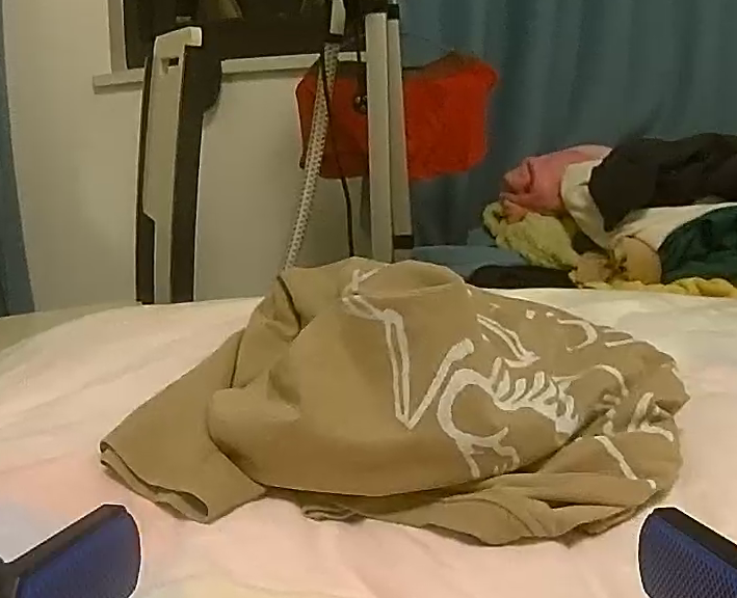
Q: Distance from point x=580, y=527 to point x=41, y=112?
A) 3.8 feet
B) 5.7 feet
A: B
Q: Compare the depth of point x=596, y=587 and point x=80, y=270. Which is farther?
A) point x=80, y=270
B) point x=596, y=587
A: A
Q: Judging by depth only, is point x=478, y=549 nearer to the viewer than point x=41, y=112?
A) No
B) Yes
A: B
